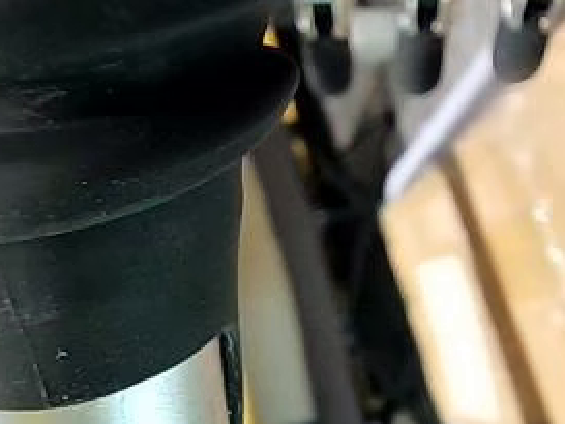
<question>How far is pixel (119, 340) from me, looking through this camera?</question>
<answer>7 centimetres</answer>
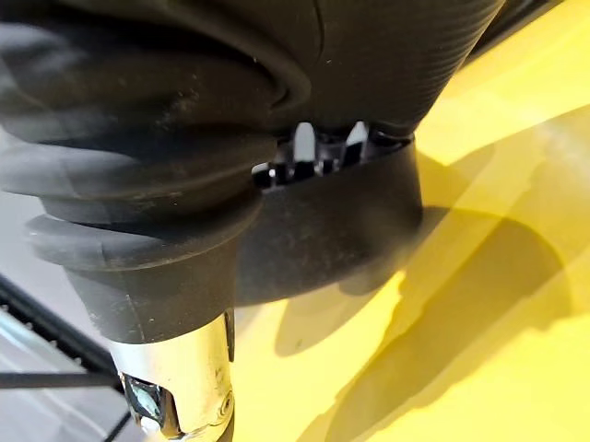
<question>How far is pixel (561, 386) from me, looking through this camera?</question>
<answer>10 centimetres</answer>
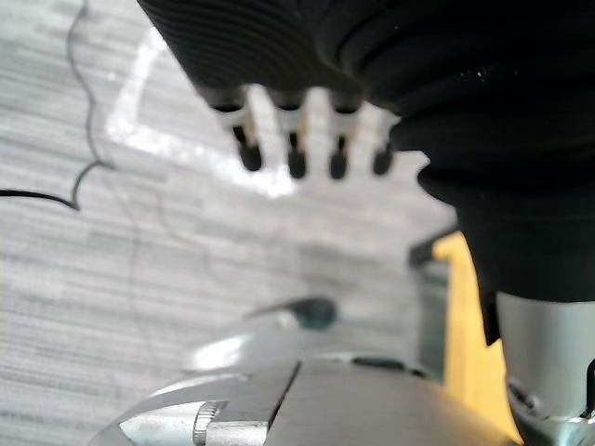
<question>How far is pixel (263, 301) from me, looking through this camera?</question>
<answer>52 centimetres</answer>
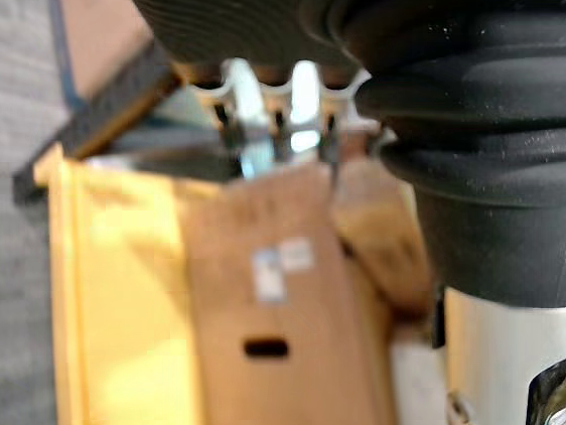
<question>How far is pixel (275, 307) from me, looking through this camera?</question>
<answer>36 centimetres</answer>
